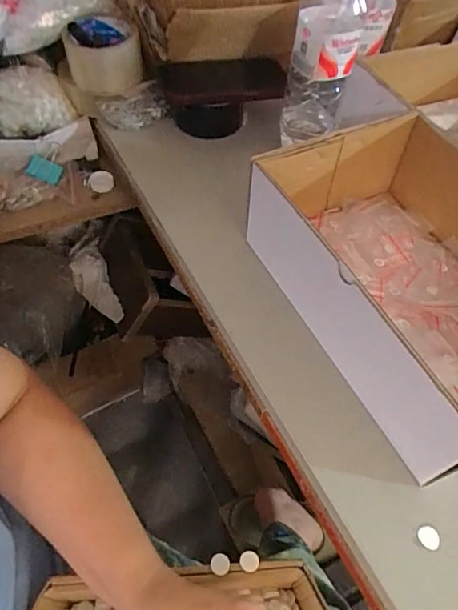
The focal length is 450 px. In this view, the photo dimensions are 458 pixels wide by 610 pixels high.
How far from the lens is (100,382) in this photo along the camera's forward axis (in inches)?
40.22

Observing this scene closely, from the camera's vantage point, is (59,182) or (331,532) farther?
(59,182)

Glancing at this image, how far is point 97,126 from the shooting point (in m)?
0.604

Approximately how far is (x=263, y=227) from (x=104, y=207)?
279mm

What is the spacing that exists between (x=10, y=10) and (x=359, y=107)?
16.62 inches

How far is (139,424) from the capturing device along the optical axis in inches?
44.62

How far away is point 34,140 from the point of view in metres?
0.581

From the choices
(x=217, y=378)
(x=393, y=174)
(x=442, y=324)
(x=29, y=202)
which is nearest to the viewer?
(x=442, y=324)

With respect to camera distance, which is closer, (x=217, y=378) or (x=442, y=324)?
(x=442, y=324)

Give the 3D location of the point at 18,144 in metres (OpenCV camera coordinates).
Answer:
(-0.273, -0.208, 0.585)

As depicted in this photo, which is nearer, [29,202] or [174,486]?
[29,202]

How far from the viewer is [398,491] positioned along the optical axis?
0.340m

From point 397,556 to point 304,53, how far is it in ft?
1.563

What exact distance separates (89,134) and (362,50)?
384 millimetres

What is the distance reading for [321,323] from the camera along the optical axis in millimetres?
432

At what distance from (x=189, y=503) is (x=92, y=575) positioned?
798mm

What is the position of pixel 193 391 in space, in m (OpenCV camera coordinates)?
(-0.085, 0.208, 1.081)

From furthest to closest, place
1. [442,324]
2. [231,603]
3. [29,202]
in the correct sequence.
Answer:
[29,202], [442,324], [231,603]

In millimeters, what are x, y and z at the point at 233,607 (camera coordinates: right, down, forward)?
(3, 192, 287)

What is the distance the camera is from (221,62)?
0.604m

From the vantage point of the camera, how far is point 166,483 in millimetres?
1096

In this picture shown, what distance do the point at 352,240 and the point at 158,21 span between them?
362 mm

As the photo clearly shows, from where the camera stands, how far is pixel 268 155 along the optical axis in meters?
0.410
